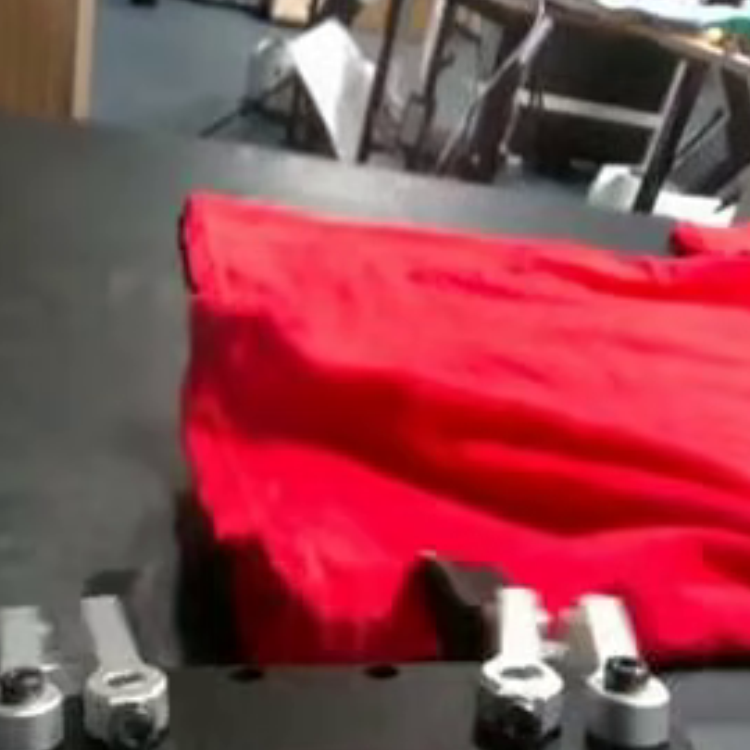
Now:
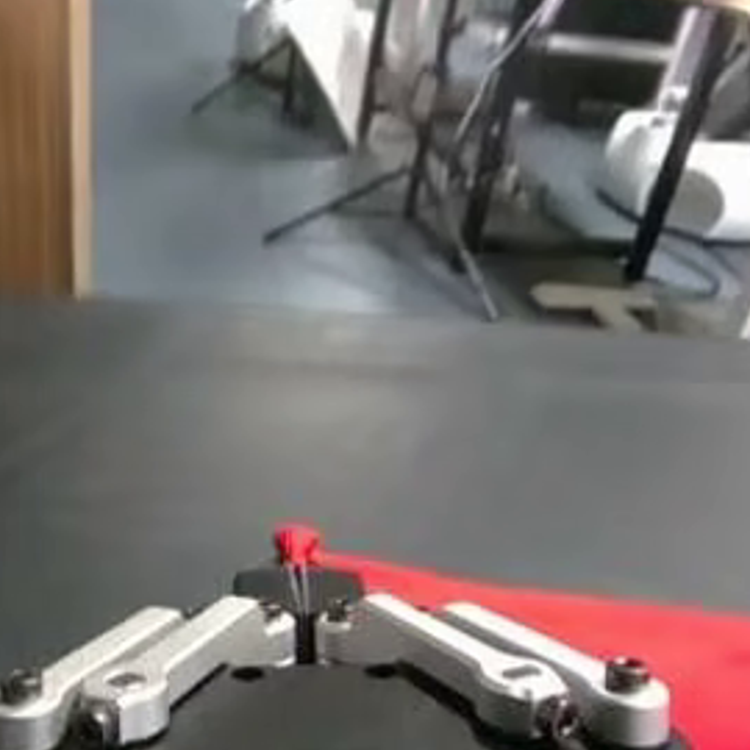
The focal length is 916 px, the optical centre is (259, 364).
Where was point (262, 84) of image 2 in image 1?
[267, 119]
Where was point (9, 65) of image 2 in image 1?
[26, 11]
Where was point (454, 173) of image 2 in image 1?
hidden
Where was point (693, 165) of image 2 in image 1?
[665, 212]
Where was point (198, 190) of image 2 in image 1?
hidden
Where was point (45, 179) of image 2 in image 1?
[49, 112]
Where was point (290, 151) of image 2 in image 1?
hidden
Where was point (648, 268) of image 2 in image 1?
hidden
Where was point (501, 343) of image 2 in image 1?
[395, 178]
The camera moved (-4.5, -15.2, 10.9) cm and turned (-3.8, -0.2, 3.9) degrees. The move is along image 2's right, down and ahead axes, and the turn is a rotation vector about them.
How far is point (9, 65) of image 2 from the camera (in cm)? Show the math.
Same point in image 1: (26, 11)
Lens distortion: small
With the camera's turn undone = (26, 11) rotated by (3.8, 0.2, -3.9) degrees = (-3, -43)
Shift in y = -43 - 65 = -108 px
Pixels from centre = -43 - 364 = -407 px
Depth = (focal length * move down - pixels from centre * move ahead) / shift = (916 * (-15.2) - (-407) * 10.9) / (-108) = (-13923.2 - (-4436.3)) / (-108) = -9486.9 / (-108) = 87.8 cm
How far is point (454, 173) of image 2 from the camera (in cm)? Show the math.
Same point in image 1: hidden, so can't triangulate
Depth by eye ≈ 247.9 cm
